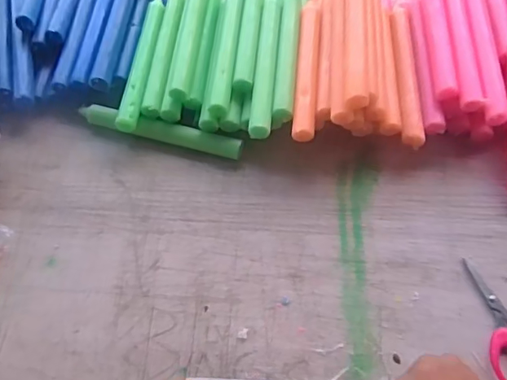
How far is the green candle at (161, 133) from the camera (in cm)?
48.0
